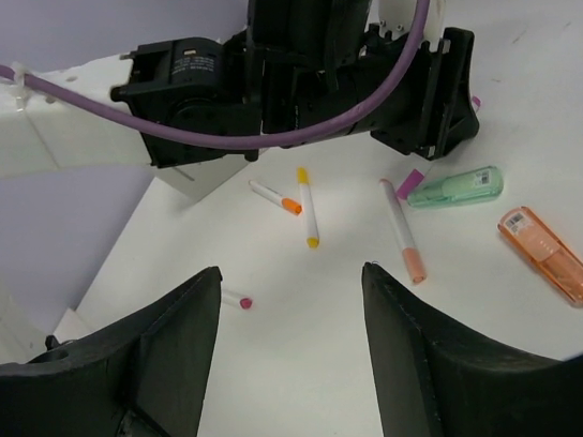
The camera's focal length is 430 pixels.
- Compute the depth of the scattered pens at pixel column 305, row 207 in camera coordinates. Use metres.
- 0.49 m
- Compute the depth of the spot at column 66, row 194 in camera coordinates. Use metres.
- 0.78 m
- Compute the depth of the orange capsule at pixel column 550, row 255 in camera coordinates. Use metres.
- 0.29 m
